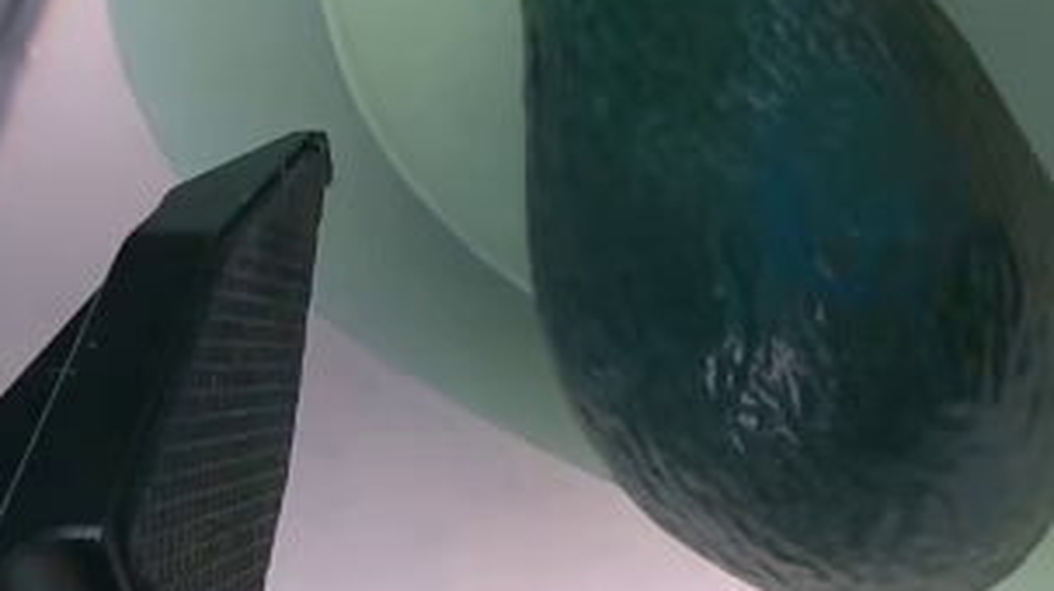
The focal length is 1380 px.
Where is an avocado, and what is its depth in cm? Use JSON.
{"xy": [819, 314], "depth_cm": 12.1}
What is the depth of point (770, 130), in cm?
12.7
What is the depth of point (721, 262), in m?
0.12
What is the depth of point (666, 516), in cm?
13.6
